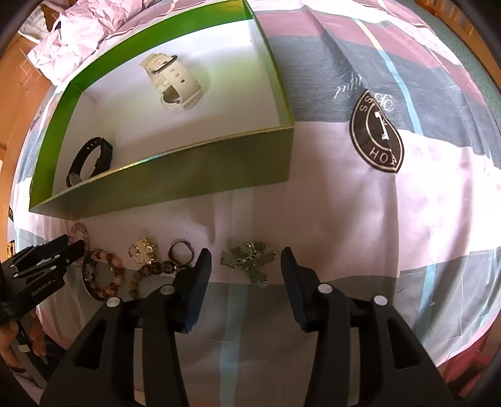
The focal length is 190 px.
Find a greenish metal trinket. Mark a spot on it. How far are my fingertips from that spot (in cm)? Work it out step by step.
Where the fingertips would meet: pixel (248, 257), depth ≈ 12.9 cm
Greenish metal trinket: pixel (247, 261), depth ≈ 13.5 cm
Forward = object depth − fingertip depth = 13.5 − 12.9 = 0.6 cm
Right of the fingertips ≈ -0.1 cm
Down from the fingertips ≈ 0.5 cm
Total distance = √(forward² + right² + down²) = √(0.6² + (-0.1)² + 0.5²) = 0.8 cm
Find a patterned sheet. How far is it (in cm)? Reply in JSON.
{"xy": [359, 219], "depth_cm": 12.5}
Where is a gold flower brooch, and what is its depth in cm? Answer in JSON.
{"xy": [142, 250], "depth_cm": 14.2}
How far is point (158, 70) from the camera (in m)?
0.116
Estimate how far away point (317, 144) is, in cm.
14.5
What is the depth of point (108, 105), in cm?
20.3
